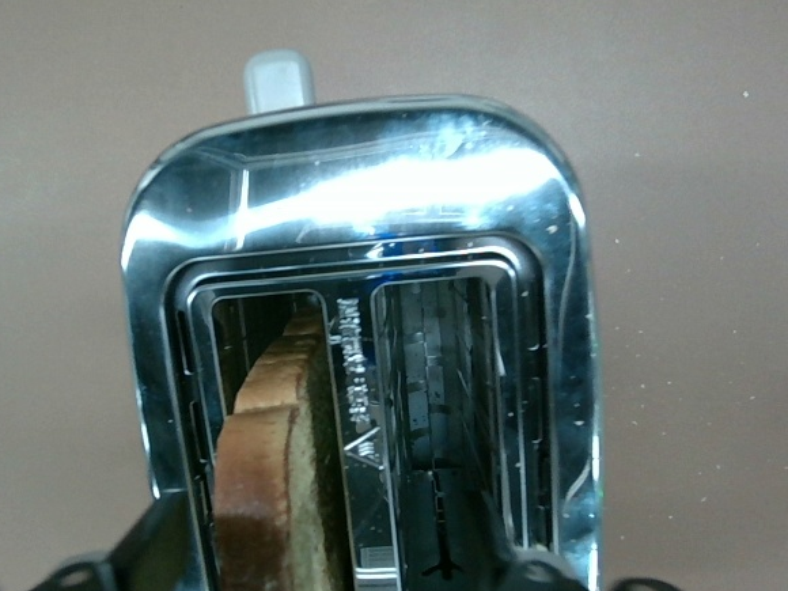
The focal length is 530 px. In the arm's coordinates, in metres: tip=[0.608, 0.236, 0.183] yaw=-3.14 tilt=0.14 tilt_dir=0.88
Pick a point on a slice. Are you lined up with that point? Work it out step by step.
Slice: pixel (279, 497)
Going straight down, the gripper lands at: (324, 506)
Error right in the picture ≈ -0.006 m
Error up in the picture ≈ 0.021 m
Picture right, in the arm's axes = (cos(yaw), sin(yaw)) = (cos(-3.14), sin(-3.14)) = (-1.000, -0.002)
Picture up, in the arm's axes = (-sin(yaw), cos(yaw)) = (0.002, -1.000)
Move = error right × picture right + error up × picture up = -0.006 × (-1.000, -0.002) + 0.021 × (0.002, -1.000) = (0.006, -0.021) m
New position = tip + move = (0.608, 0.236) + (0.006, -0.021) = (0.614, 0.215) m
Distance to move = √(0.006² + (-0.021)²) = 0.022 m
Lined up (within 0.02 m)? 0.022 ≥ 0.02, so no
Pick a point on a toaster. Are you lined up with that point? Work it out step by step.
Toaster: pixel (421, 219)
Going straight down, the gripper lands at: (324, 506)
Error right in the picture ≈ 0.030 m
Error up in the picture ≈ 0.087 m
Picture right, in the arm's axes = (cos(yaw), sin(yaw)) = (cos(-3.14), sin(-3.14)) = (-1.000, -0.002)
Picture up, in the arm's axes = (-sin(yaw), cos(yaw)) = (0.002, -1.000)
Move = error right × picture right + error up × picture up = 0.030 × (-1.000, -0.002) + 0.087 × (0.002, -1.000) = (-0.030, -0.087) m
New position = tip + move = (0.608, 0.236) + (-0.030, -0.087) = (0.578, 0.149) m
Distance to move = √((-0.030)² + (-0.087)²) = 0.092 m
Lined up (within 0.02 m)? 0.092 ≥ 0.02, so no
